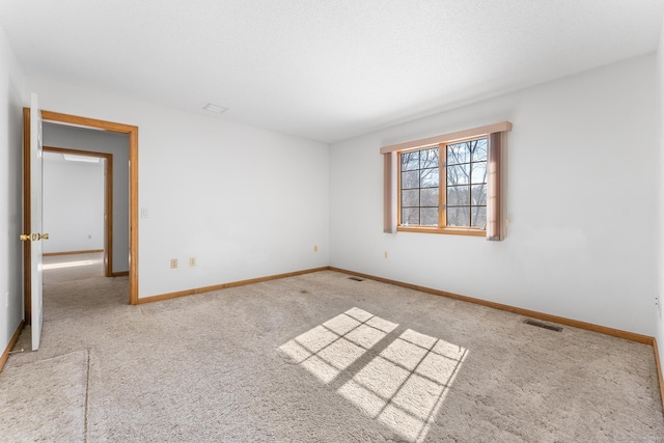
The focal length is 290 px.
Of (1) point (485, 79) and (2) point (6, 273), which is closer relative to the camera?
(2) point (6, 273)

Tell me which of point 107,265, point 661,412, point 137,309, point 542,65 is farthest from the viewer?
point 107,265

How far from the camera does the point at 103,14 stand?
6.60 ft

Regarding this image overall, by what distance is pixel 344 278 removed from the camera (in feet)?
15.9

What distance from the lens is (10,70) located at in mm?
2416

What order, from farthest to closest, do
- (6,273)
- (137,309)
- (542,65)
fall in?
1. (137,309)
2. (542,65)
3. (6,273)

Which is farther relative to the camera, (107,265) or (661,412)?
(107,265)

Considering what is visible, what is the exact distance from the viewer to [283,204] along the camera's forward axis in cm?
498

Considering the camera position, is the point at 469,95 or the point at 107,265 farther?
the point at 107,265

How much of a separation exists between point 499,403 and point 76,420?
2324 mm

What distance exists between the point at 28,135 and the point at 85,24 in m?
1.46

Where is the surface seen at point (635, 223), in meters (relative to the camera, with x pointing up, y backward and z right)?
(-0.02, -2.54, 2.63)

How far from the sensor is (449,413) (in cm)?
161

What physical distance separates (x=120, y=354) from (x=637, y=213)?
14.4 feet

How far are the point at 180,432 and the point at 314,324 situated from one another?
1569 millimetres

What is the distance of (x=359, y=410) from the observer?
5.38 ft

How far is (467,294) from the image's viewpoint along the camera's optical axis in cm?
364

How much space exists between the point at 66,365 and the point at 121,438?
110 cm

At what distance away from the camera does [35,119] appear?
7.72 ft

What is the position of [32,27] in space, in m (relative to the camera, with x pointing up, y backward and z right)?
(1.43, -2.16, -2.21)

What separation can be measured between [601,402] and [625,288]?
1409mm

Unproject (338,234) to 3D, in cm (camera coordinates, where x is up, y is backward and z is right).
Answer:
(-25, -545, 13)

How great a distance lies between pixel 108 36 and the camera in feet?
7.43
